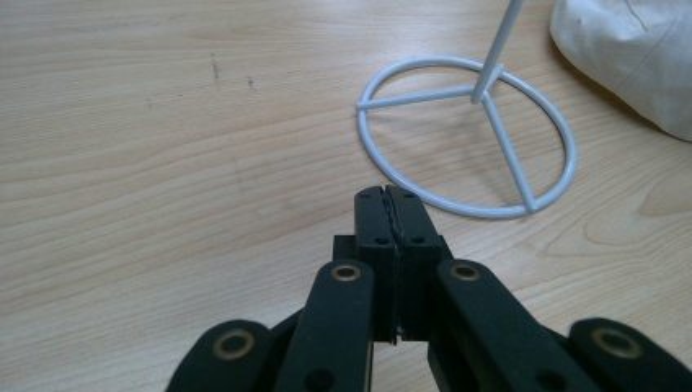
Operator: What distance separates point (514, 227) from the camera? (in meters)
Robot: 0.187 m, roughly.
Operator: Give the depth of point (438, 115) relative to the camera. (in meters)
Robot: Roughly 0.232 m from the viewpoint.
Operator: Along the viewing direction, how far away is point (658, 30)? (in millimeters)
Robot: I'd estimate 210 mm.
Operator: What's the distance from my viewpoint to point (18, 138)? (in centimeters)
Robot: About 19.7 cm.
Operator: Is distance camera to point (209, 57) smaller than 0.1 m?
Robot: no
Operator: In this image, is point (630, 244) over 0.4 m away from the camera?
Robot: no
